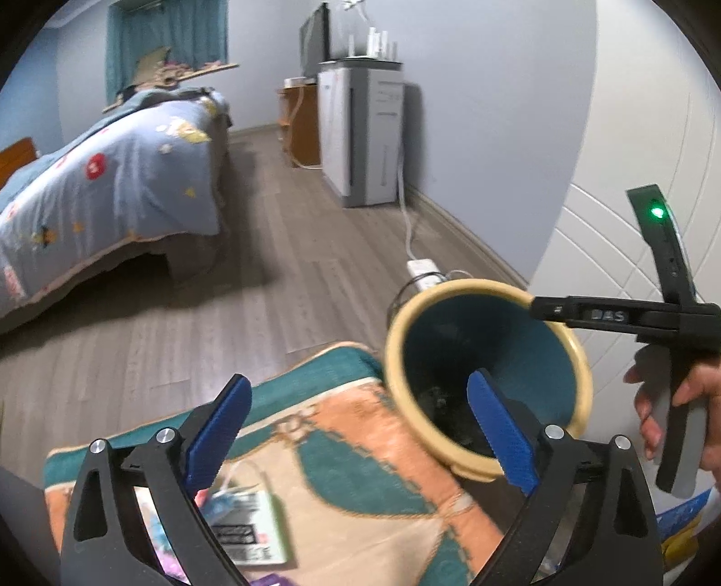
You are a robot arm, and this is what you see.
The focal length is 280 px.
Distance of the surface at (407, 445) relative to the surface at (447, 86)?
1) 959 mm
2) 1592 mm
1
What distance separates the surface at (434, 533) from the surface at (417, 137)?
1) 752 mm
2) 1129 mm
2
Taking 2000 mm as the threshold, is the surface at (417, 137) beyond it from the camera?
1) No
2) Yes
1
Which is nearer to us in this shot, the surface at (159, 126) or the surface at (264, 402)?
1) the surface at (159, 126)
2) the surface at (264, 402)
2
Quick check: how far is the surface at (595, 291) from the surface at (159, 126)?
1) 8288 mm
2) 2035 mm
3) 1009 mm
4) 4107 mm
3
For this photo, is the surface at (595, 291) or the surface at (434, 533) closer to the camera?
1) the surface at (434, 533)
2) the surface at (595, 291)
1
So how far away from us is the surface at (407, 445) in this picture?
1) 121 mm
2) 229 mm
2
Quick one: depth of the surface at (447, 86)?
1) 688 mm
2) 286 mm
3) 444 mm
1
